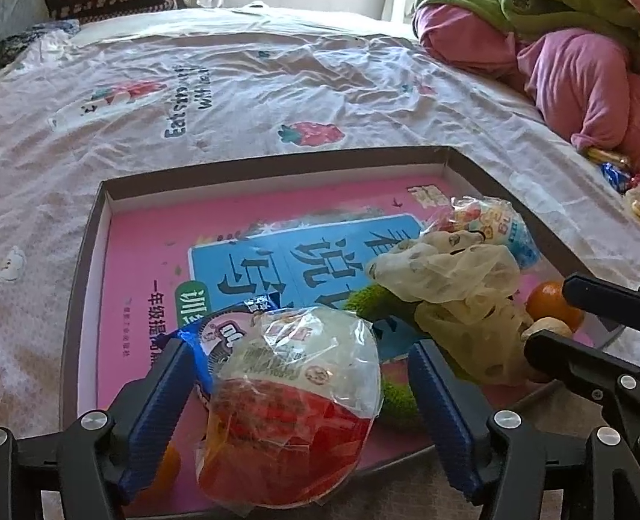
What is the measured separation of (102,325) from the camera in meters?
0.179

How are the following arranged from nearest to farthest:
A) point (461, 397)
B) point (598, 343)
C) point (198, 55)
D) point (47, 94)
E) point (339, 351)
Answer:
1. point (461, 397)
2. point (339, 351)
3. point (598, 343)
4. point (47, 94)
5. point (198, 55)

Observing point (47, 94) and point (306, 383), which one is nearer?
point (306, 383)

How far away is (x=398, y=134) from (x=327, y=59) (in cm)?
28.1

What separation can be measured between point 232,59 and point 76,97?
269 mm

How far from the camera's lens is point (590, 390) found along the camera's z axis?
0.352 feet

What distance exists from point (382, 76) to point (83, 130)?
1.539ft

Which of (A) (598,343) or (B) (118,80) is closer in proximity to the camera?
(A) (598,343)

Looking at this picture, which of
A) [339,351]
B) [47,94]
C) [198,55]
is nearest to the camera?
[339,351]

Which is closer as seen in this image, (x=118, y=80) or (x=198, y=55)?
(x=118, y=80)

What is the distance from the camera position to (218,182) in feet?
0.879

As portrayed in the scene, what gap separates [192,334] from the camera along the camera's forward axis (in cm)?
15.5

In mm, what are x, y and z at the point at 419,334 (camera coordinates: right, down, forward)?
(55, 41, 196)

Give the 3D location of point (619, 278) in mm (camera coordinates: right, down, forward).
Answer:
(272, 19, 257)

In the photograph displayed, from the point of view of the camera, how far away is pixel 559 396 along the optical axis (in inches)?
6.69

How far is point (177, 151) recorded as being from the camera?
326 millimetres

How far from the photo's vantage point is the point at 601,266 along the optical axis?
0.866 ft

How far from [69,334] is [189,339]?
0.060m

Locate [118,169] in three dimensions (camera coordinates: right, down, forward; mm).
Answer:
(-181, -81, 293)

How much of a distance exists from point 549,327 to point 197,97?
1.447ft

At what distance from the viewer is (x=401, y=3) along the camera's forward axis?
2.303m

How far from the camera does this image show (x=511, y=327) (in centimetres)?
14.8

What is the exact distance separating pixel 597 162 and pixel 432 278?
562mm
